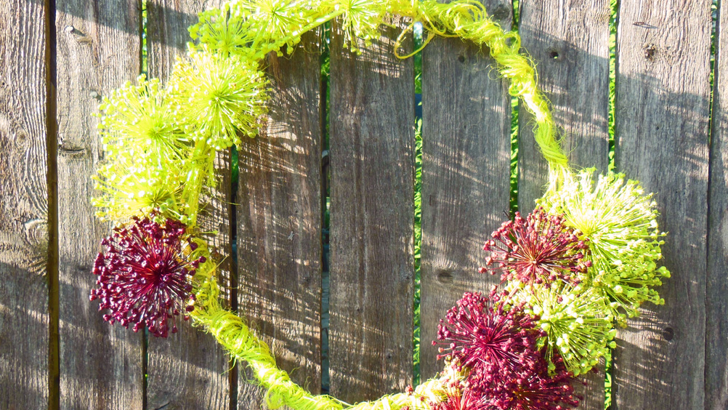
Is the chartreuse allium flower head seen at (615, 236) out past 100 centimeters from the camera?
[a] No
[b] Yes
a

Is point (676, 206) out past 50 centimeters from the camera?
[a] No
[b] Yes
b

Is point (703, 57) out past 170 centimeters from the camera?
[a] Yes
[b] No
b

